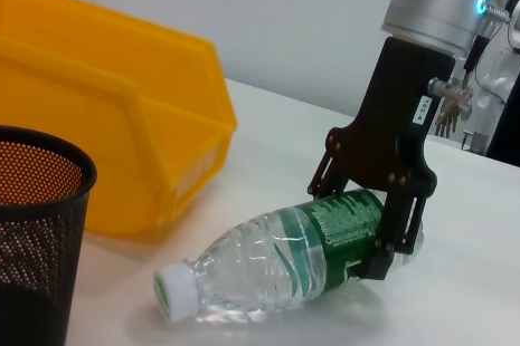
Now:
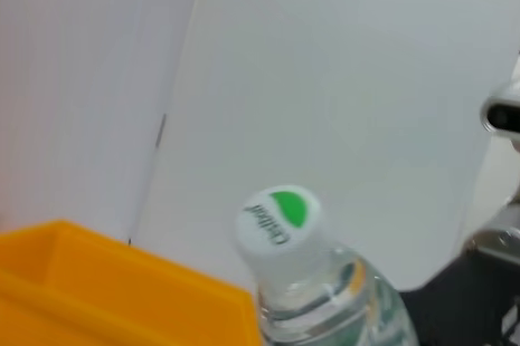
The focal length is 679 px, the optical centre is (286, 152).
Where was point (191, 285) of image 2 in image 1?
[150, 36]
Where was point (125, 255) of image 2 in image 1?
[76, 8]
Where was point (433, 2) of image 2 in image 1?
out of view
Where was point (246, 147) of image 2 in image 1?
out of view
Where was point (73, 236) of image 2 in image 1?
out of view
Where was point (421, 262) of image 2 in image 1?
hidden
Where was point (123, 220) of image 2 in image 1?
out of view
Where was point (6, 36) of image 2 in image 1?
out of view
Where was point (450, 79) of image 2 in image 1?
out of view
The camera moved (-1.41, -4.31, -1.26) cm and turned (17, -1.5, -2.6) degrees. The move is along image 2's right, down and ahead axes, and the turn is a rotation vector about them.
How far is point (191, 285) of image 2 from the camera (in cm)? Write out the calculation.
Match in image 1: (150, 36)
Lens distortion: small
Corrected for the turn = (150, 36) rotated by (-17, 1.5, 2.6) degrees = (170, 233)
Parallax in y = 233 - 285 = -52 px
Pixels from centre = 233 - 152 = 81 px
Depth = (focal length * move down - pixels from centre * move ahead) / parallax = (679 * (-4.31) - 81 * (-1.26)) / (-52) = (-2926.49 - (-102.06)) / (-52) = -2824.43 / (-52) = 54.3 cm
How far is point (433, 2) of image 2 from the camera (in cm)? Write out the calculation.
Match in image 1: out of view, so can't triangulate
Estimated depth ~ 81.0 cm
